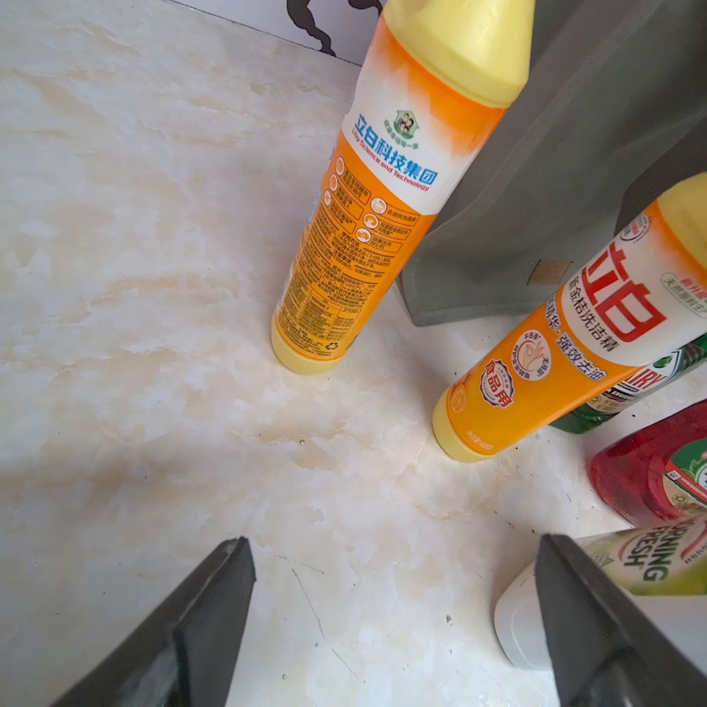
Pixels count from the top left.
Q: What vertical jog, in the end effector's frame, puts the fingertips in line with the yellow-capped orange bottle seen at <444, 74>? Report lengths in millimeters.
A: 101 up
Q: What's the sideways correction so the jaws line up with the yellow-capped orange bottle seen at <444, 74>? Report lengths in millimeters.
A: 16 right
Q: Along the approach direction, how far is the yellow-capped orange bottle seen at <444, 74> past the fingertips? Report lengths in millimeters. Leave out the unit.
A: 82
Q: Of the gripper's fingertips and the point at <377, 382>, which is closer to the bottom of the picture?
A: the gripper's fingertips
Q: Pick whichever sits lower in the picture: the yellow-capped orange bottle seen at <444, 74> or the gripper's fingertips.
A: the gripper's fingertips
